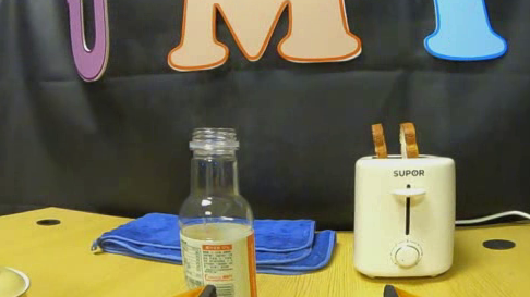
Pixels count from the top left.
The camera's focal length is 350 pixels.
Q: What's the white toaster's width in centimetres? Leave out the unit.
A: 11.9
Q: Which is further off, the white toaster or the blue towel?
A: blue towel
